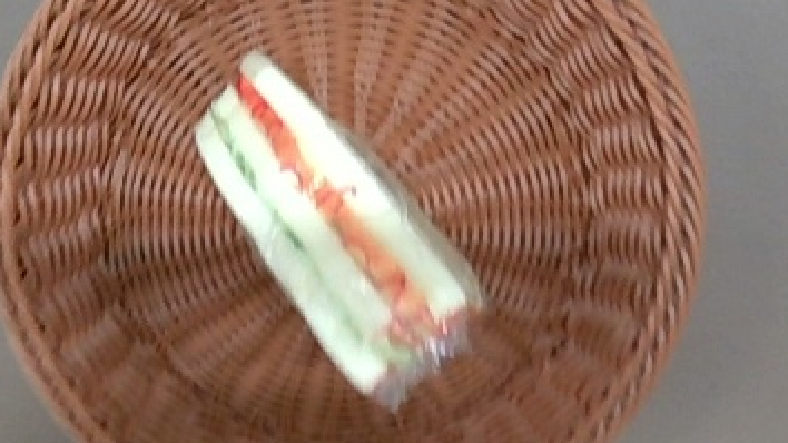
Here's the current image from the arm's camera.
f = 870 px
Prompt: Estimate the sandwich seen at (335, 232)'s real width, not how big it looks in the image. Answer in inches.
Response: approx. 2.2in

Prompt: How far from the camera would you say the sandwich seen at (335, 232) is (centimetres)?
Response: approx. 30.4cm

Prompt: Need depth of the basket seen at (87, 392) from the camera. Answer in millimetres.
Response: approx. 375mm

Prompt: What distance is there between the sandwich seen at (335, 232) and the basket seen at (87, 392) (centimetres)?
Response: approx. 14.6cm

